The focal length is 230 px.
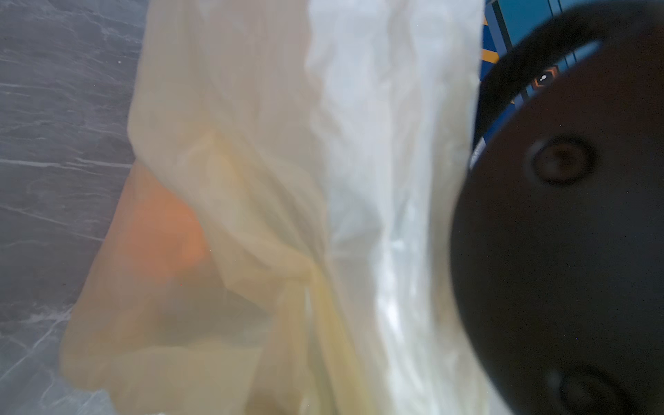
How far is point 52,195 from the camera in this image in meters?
0.16

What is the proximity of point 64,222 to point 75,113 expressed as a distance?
7.6cm

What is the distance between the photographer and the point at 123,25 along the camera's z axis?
0.644ft

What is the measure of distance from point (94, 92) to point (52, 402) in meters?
0.21

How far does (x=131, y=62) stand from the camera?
0.20 m

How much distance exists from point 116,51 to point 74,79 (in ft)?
0.12

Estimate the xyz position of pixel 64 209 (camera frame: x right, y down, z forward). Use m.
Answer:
(-0.185, 0.004, 0.165)

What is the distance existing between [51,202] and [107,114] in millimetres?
71

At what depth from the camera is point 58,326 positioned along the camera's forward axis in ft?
0.52

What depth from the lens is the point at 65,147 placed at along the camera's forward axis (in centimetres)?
16.9

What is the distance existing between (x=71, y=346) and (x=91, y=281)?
1.58 inches

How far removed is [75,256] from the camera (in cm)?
16.5

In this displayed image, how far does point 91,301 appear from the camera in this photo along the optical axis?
0.17m

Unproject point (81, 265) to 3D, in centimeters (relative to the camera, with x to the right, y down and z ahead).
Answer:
(-17.4, 4.1, 16.7)

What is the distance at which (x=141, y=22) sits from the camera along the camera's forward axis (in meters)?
0.20

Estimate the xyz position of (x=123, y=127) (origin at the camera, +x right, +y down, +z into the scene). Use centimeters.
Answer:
(-16.2, -5.7, 18.8)

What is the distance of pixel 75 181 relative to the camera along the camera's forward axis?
0.17m
